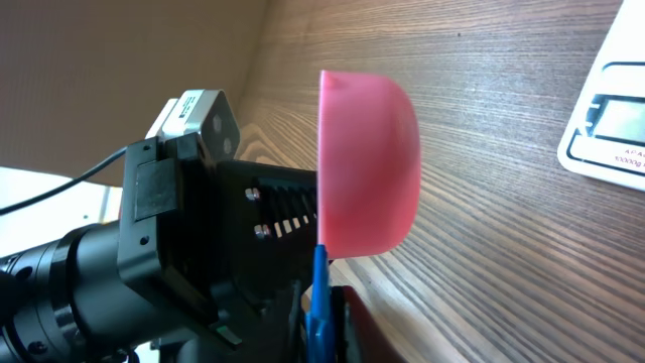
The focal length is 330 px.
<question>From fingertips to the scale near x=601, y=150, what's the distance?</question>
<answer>approx 18.5 centimetres</answer>
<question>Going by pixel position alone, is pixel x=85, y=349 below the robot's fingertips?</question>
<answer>Yes.</answer>
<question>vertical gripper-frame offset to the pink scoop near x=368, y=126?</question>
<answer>That's 4.2 centimetres up, gripper frame.</answer>
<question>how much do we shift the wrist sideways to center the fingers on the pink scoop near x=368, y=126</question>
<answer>It comes to 1.7 centimetres right.</answer>
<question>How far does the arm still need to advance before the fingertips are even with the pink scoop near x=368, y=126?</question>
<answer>3.7 centimetres in the pointing direction.</answer>
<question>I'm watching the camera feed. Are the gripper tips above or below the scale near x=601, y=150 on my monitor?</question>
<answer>In the picture, the gripper tips are below the scale near x=601, y=150.</answer>
